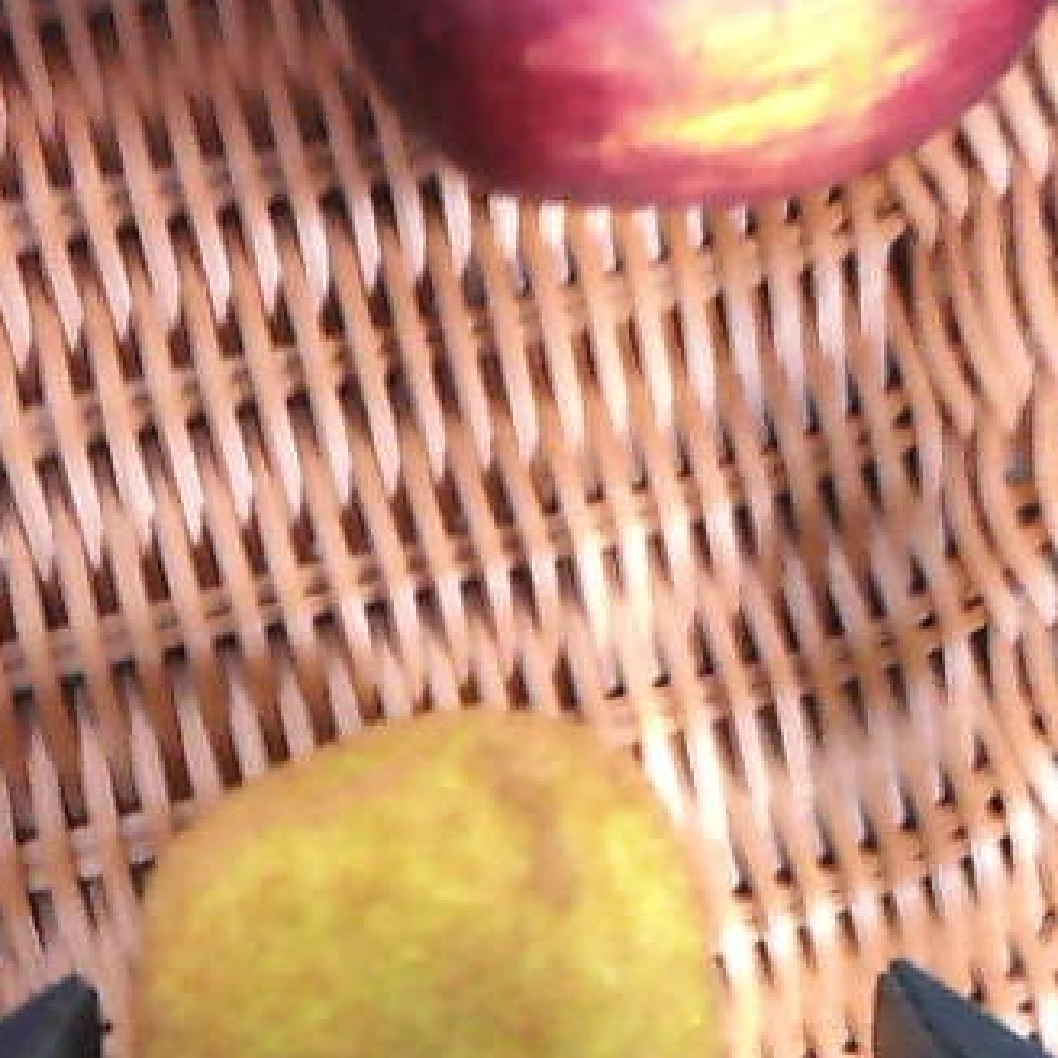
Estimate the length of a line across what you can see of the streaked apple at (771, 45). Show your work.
Actual size: about 5.8 cm
Opposite edges: (359, 45), (1020, 45)
Apparent size = 1020 - 359 = 661 px
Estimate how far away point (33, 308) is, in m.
0.159
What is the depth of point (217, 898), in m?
0.117
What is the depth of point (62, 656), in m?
0.158
